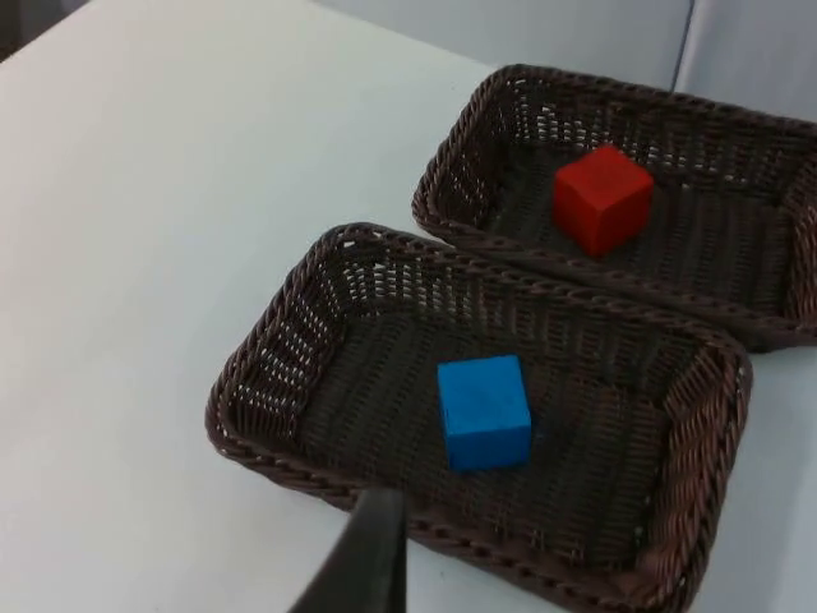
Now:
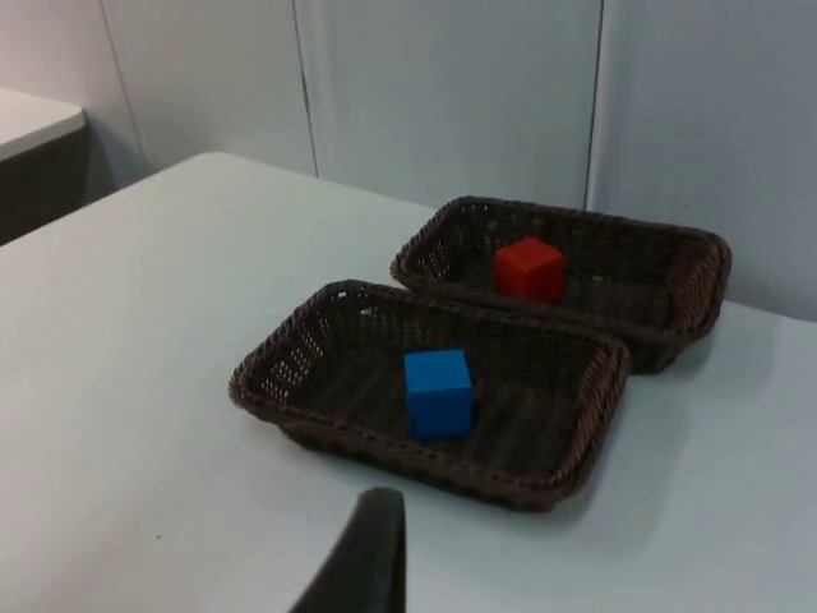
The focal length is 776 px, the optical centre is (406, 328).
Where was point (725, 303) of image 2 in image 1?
out of view
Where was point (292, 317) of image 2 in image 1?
[285, 290]
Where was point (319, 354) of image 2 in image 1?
[323, 331]
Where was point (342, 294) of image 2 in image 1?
[350, 243]
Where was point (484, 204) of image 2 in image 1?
[539, 79]
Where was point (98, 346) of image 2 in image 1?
[41, 297]
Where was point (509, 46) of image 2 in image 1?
out of view
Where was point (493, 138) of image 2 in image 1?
out of view
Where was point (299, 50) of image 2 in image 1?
out of view
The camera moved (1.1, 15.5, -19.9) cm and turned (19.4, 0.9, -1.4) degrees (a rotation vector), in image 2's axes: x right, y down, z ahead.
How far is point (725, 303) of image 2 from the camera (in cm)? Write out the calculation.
In image 1: out of view, so can't triangulate
Depth: about 78.1 cm
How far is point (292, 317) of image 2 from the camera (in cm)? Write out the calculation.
In image 1: (285, 290)
Lens distortion: small
Corrected for the turn = (285, 290) rotated by (-19.4, -0.9, 1.4) degrees = (265, 556)
Parallax in y = 556 - 317 = 239 px
Pixels from centre = 556 - 328 = 228 px
Depth = (focal length * move down - pixels from centre * move ahead) / parallax = (776 * 15.5 - 228 * (-19.9)) / 239 = (12028 - (-4537.2)) / 239 = 16565.2 / 239 = 69.3 cm
